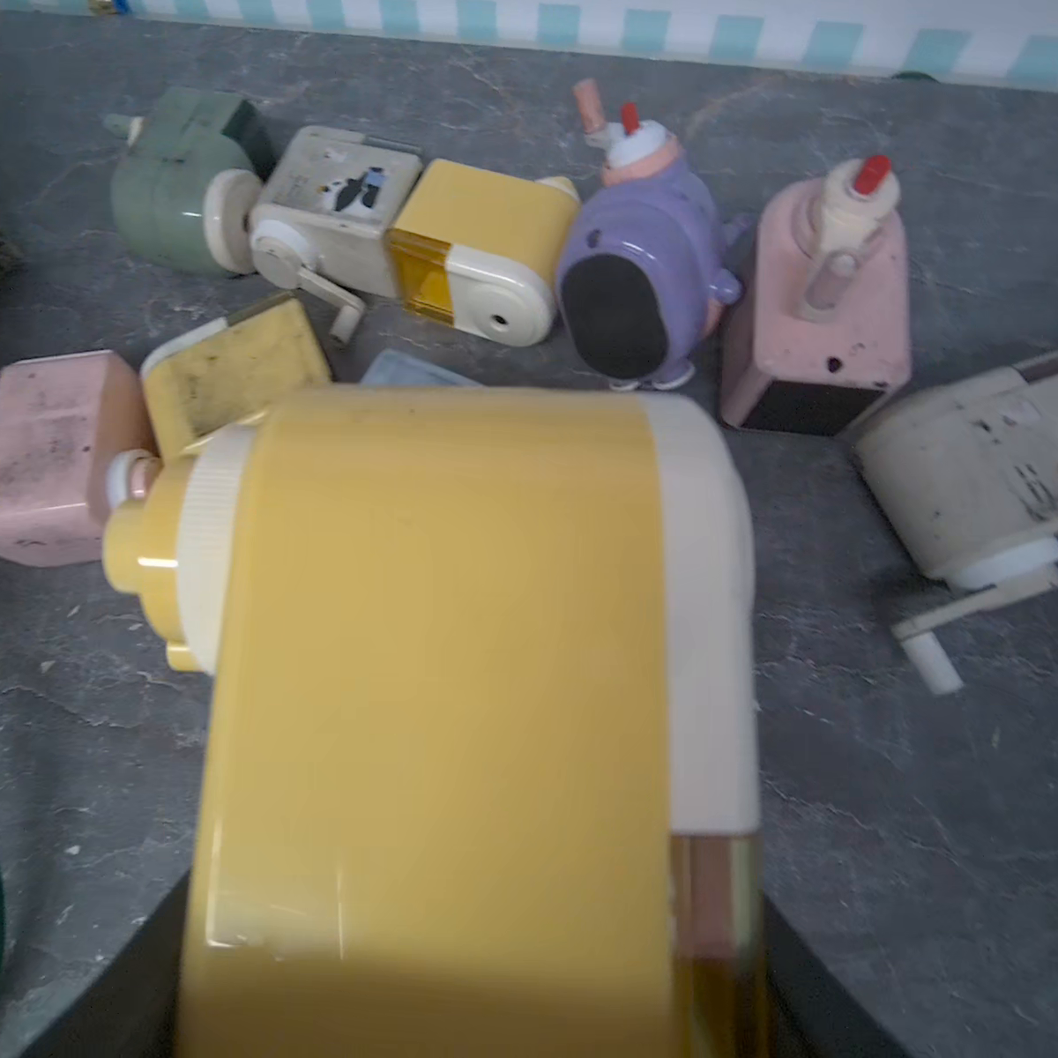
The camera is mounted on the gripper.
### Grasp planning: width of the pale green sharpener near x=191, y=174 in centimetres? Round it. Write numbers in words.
eight centimetres

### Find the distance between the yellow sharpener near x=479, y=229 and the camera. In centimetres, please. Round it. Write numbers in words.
twenty-nine centimetres

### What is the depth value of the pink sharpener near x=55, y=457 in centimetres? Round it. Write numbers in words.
twenty-five centimetres

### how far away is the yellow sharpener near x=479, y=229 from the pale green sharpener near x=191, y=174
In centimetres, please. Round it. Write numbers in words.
fifteen centimetres

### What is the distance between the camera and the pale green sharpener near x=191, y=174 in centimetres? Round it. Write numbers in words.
thirty-one centimetres

